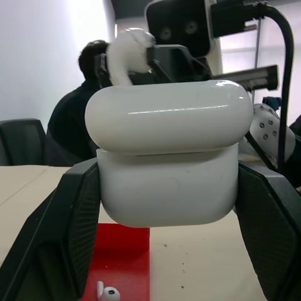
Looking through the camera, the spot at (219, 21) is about 6 inches away.
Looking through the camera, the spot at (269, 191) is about 3 inches away.
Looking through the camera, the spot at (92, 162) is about 4 inches away.
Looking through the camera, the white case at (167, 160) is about 3 inches away.
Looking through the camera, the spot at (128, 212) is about 3 inches away.
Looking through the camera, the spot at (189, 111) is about 3 inches away.
